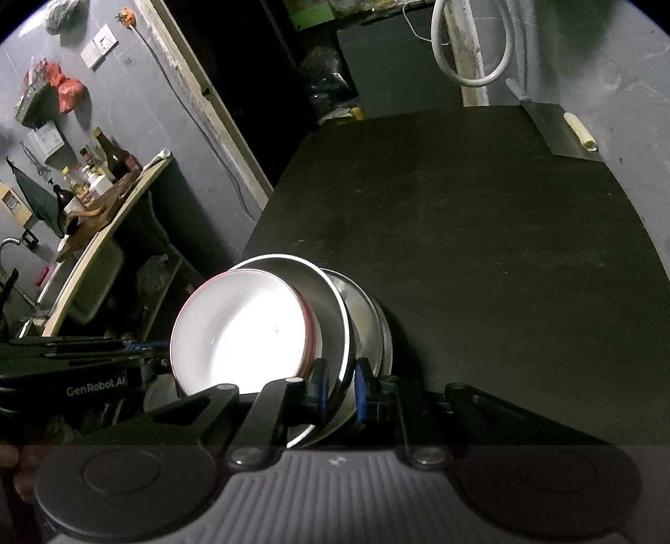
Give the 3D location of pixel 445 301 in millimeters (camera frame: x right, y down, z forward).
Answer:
(86, 12, 246)

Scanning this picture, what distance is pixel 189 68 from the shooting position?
25.38 inches

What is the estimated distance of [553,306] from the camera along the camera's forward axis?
20.7cm

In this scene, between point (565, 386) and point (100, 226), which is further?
point (100, 226)

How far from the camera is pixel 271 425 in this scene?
6.6 cm

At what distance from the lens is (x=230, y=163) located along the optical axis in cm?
91.5

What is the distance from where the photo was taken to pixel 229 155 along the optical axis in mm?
891

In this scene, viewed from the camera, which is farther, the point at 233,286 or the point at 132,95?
the point at 132,95

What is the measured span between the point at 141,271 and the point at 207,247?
1.054 feet

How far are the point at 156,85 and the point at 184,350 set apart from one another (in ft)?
3.104

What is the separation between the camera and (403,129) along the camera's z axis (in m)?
0.441

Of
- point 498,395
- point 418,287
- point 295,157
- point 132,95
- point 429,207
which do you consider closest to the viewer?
point 498,395

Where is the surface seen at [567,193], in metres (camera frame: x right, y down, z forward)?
(0.252, -0.104, 0.265)

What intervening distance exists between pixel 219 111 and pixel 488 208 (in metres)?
0.854

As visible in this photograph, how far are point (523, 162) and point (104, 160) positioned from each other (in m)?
1.295

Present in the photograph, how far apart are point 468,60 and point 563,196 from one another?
528 millimetres

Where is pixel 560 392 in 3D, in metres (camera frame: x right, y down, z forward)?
(0.154, 0.074, 0.169)

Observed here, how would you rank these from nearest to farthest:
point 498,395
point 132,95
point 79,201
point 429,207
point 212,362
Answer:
point 212,362 → point 498,395 → point 429,207 → point 132,95 → point 79,201

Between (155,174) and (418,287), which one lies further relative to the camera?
(155,174)

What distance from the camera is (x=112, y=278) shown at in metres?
0.832

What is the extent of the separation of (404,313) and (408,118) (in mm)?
374

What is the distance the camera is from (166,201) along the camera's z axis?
3.481 feet

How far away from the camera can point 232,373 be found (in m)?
0.160
